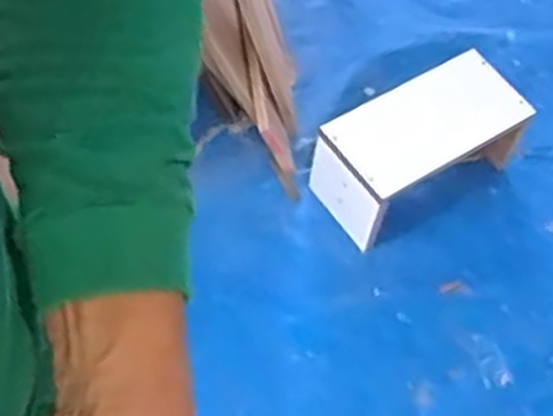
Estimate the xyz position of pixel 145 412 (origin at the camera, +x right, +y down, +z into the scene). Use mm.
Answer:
(-50, 78, 327)

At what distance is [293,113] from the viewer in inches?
69.65

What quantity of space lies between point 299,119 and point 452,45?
396 millimetres

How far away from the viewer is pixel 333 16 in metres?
1.98

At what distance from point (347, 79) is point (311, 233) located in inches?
15.28

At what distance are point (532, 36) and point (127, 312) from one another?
1792mm

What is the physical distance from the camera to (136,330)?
0.34m

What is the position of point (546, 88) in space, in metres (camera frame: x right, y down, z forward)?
(0.578, -0.253, 1.909)

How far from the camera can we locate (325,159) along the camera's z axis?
1587 mm

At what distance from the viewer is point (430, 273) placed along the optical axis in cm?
162.6

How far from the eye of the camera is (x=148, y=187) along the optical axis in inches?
13.96

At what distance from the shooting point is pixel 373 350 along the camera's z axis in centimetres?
150.2

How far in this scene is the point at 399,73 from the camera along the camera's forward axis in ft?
6.03

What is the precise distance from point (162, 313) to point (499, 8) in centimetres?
182.5

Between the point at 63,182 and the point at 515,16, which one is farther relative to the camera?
the point at 515,16

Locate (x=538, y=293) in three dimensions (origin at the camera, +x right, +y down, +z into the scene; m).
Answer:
(0.479, 0.157, 1.595)

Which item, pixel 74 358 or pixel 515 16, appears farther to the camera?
pixel 515 16

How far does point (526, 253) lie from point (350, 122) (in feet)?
1.38

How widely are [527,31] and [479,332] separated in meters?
0.77

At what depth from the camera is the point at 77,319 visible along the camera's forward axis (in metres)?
0.35
